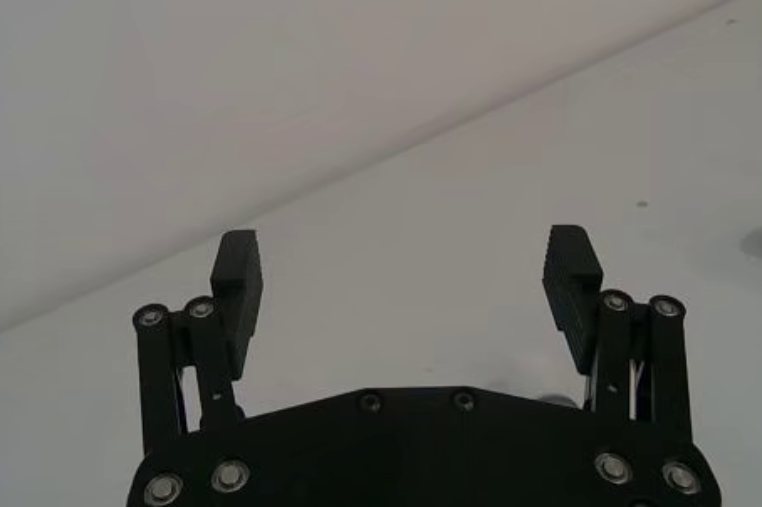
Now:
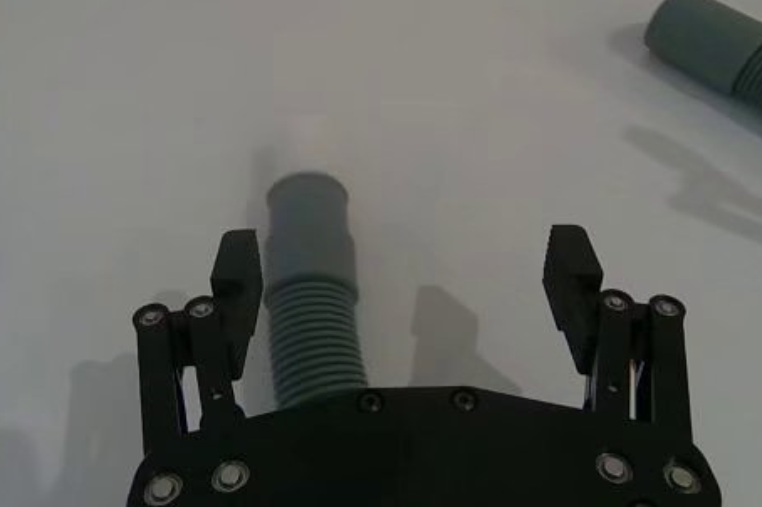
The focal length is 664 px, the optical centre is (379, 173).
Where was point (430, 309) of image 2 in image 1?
hidden
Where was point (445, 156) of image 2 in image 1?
hidden
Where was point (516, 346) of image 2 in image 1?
out of view
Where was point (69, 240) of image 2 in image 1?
hidden
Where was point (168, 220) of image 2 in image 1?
hidden
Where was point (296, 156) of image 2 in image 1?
[532, 386]
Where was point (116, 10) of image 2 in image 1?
[356, 294]
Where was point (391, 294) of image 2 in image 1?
hidden
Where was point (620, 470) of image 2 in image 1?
on the gripper
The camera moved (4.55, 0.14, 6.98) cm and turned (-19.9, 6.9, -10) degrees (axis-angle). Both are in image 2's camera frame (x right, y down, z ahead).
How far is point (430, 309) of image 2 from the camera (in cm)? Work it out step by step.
Match in image 1: hidden, so can't triangulate
Depth by eye ≈ 17.6 cm
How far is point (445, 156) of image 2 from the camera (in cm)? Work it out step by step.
Match in image 1: hidden, so can't triangulate
Depth by eye ≈ 20.8 cm
